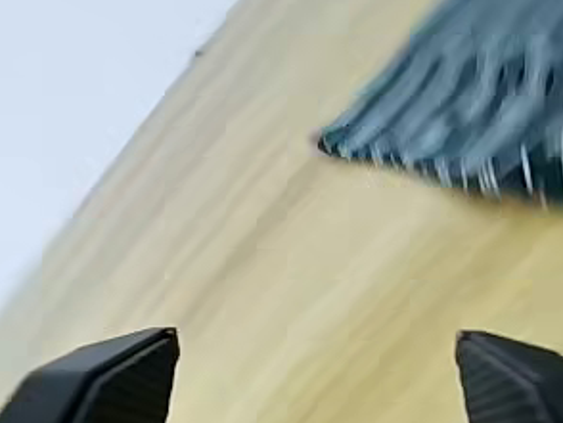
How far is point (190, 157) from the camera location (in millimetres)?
557

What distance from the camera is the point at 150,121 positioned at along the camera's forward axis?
0.78m

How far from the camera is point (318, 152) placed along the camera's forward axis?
382 mm

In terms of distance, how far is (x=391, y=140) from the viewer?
12.65 inches

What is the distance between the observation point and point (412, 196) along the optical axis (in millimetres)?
277

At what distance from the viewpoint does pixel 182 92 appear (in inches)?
28.75
